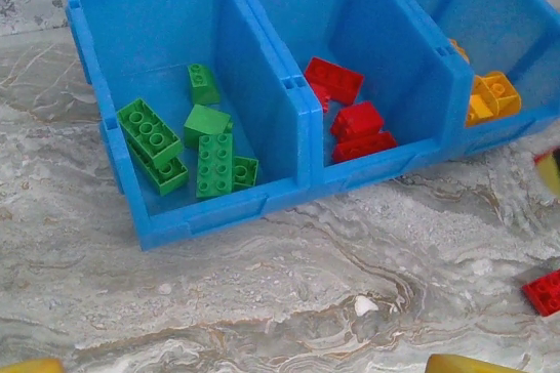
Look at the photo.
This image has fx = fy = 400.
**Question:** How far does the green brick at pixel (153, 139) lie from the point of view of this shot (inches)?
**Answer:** 14.5

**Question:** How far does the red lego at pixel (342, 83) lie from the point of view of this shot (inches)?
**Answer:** 17.9

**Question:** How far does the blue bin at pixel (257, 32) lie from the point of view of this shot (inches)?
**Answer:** 13.6

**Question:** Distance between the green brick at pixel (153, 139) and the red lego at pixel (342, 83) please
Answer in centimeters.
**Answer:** 22.9

